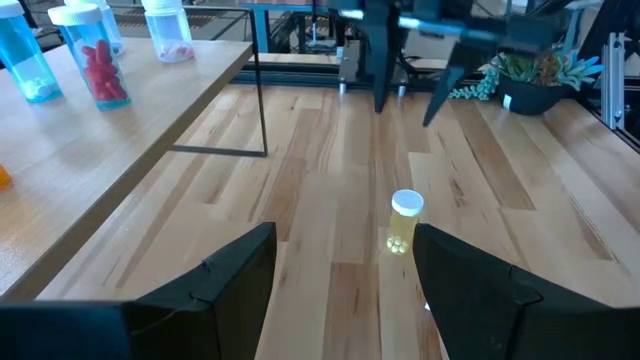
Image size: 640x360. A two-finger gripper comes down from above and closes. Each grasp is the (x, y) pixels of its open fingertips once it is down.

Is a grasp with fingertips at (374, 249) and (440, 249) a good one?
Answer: No

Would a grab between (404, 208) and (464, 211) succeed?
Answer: No

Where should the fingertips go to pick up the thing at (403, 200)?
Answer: [[376, 218], [429, 231]]

